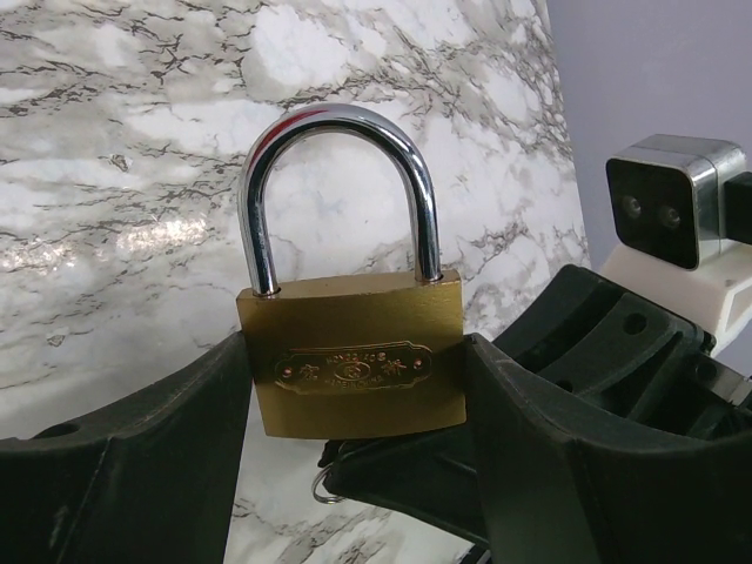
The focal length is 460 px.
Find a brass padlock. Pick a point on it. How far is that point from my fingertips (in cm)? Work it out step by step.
Where the fingertips would meet: pixel (359, 345), depth: about 14.9 cm
Brass padlock: pixel (356, 355), depth: about 13.7 cm
Forward = object depth - fingertip depth = 13.7 - 14.9 = -1.2 cm
Right of the fingertips: about 0.0 cm
Down from the fingertips: about 0.1 cm
Straight-line distance = sqrt(forward^2 + right^2 + down^2) = sqrt((-1.2)^2 + 0.0^2 + 0.1^2) = 1.2 cm
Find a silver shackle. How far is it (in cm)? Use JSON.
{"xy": [311, 120], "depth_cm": 11.9}
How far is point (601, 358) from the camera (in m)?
0.150
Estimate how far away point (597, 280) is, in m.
0.171
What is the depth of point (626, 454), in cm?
5.3
